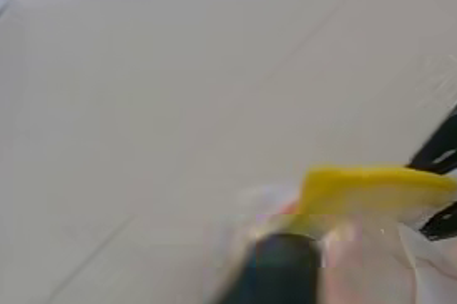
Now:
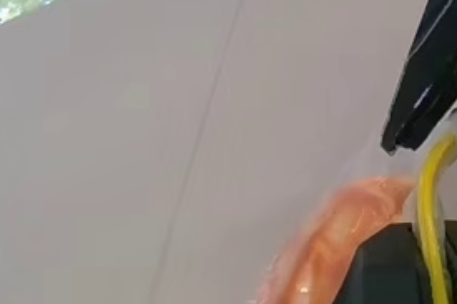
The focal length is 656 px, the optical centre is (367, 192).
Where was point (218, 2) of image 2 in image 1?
out of view
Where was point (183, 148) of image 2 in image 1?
[269, 62]
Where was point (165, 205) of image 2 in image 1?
[233, 98]
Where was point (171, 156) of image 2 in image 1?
[256, 65]
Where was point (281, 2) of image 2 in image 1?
out of view
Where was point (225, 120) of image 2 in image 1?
[317, 54]
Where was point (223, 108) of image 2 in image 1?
[320, 45]
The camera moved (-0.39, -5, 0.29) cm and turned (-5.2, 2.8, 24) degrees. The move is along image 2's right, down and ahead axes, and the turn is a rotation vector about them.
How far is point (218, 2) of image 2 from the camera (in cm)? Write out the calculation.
Same point in image 1: out of view, so can't triangulate
Depth by eye ~ 47.7 cm
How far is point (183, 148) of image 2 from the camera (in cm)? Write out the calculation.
Same point in image 1: (269, 62)
Lens distortion: small
Corrected for the turn = (269, 62) rotated by (5.2, -2.8, -24) degrees = (176, 59)
Disparity in y = 59 - 148 = -89 px
Pixels from centre = 59 - 192 = -133 px
Depth = (focal length * move down - pixels from centre * move ahead) / disparity = (656 * (-5) - (-133) * 0.29) / (-89) = (-3280 - (-38.57)) / (-89) = -3241.43 / (-89) = 36.4 cm
